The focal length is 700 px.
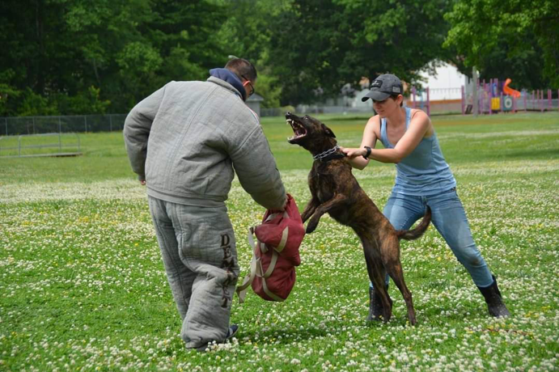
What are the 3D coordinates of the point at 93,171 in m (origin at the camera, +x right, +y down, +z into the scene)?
(-7.09, -0.54, 26.83)

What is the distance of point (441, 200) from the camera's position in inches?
257

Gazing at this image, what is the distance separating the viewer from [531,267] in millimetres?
8703

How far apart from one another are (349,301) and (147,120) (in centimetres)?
310

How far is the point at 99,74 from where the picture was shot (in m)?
69.4

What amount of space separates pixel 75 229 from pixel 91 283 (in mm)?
4379

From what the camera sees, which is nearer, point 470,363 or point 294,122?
point 470,363

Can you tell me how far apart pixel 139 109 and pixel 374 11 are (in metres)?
75.5

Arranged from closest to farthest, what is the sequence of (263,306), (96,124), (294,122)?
(294,122) → (263,306) → (96,124)

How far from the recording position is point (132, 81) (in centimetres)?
6962

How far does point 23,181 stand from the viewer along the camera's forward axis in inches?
909

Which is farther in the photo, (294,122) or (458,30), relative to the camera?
(458,30)

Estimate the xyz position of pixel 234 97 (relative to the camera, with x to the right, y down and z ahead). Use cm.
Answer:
(-36, -71, 563)

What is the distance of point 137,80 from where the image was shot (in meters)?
70.0

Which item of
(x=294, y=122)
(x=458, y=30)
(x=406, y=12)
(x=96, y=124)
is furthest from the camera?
(x=406, y=12)

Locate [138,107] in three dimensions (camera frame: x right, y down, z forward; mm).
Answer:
(-1148, -643, 5746)

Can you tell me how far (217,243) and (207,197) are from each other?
380 mm

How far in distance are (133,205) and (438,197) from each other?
1089 centimetres

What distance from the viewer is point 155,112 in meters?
5.67

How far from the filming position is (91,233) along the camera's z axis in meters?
12.2

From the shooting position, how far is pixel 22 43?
60906 mm

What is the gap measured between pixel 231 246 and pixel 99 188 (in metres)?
15.7

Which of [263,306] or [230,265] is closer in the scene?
[230,265]
